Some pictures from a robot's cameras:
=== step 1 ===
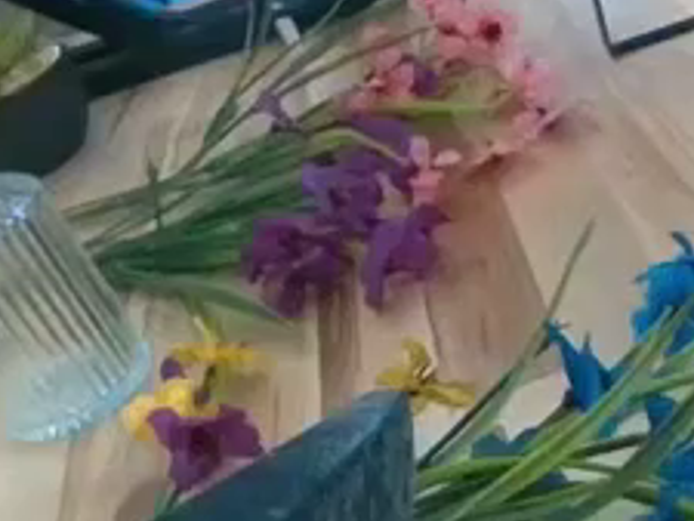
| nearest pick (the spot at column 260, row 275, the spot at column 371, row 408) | spot at column 371, row 408 |
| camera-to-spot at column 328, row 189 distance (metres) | 0.465 |
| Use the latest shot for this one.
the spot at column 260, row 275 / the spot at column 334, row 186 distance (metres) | 0.051 |
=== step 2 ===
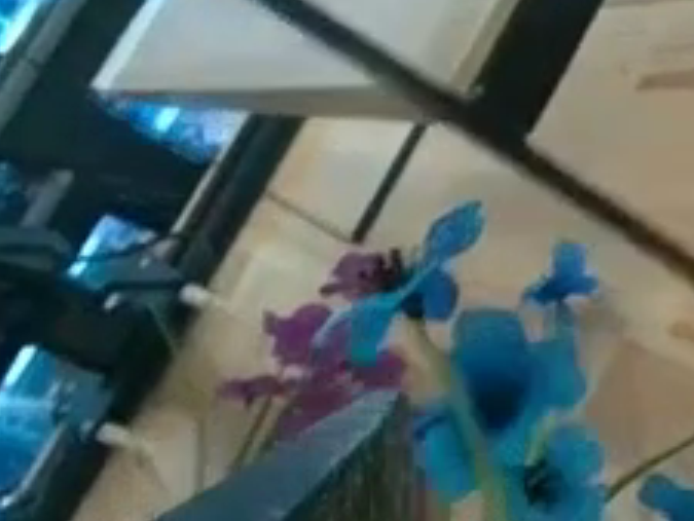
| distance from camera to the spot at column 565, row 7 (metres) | 0.136 |
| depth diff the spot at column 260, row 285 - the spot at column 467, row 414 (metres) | 0.466 |
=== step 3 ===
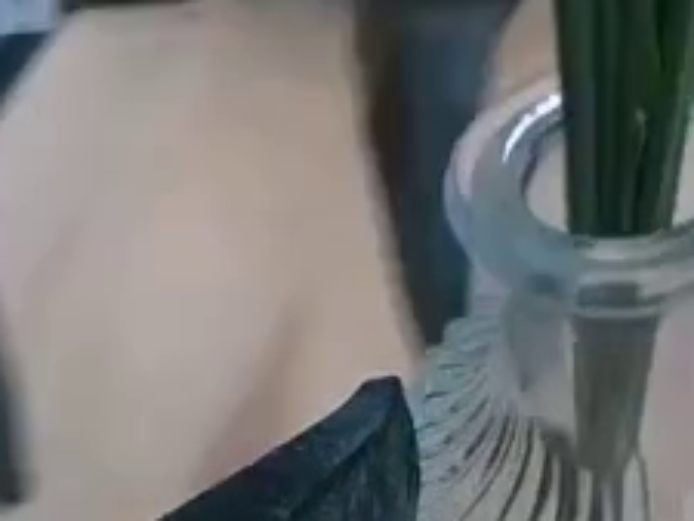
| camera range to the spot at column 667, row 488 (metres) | 0.102 |
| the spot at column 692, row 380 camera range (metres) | 0.097 |
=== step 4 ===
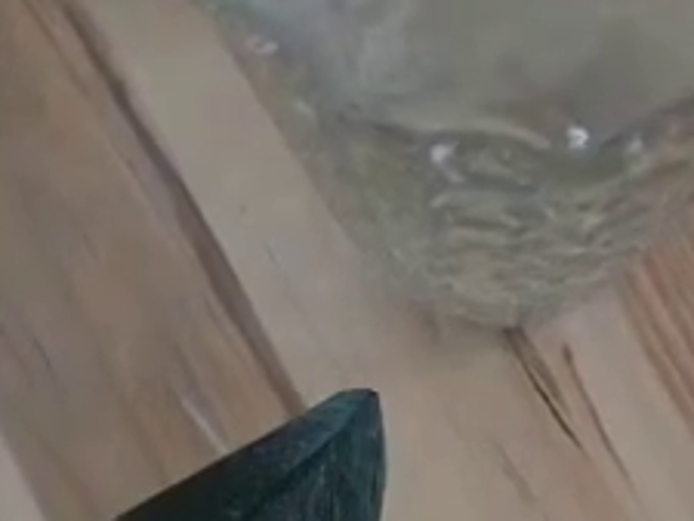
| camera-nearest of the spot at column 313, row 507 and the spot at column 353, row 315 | spot at column 313, row 507 |
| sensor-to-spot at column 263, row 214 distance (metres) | 0.184 |
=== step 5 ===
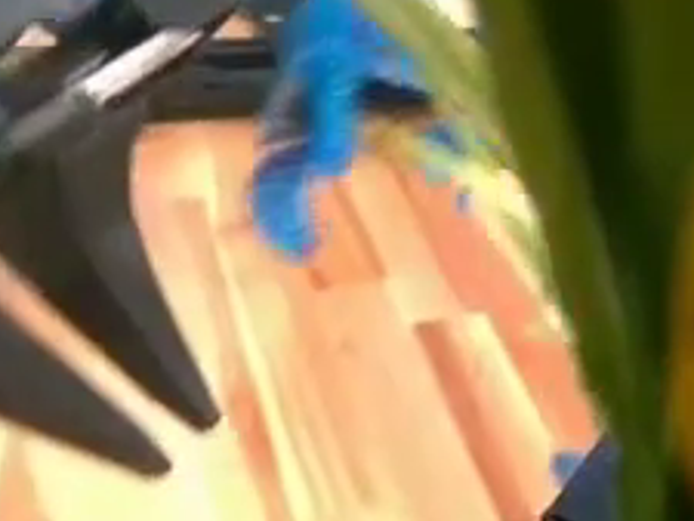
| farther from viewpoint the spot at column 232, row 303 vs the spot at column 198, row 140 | spot at column 198, row 140 |
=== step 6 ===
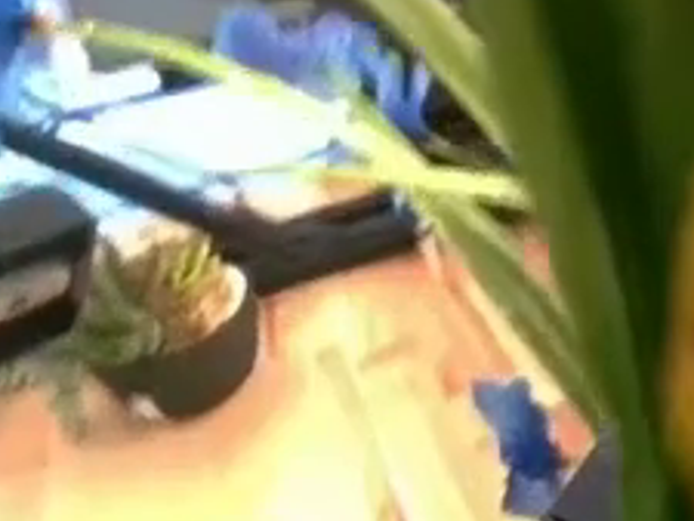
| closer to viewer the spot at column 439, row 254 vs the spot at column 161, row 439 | spot at column 161, row 439 |
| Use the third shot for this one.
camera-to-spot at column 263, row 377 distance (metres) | 0.217 |
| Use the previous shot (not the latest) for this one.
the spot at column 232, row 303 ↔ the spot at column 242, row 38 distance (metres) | 0.260 |
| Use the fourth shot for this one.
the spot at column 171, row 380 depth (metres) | 0.182 |
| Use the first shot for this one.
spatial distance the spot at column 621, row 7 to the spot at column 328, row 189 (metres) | 0.233 |
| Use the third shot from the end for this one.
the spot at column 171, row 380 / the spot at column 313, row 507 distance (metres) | 0.096 |
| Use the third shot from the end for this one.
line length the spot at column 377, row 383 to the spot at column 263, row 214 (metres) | 0.036 |
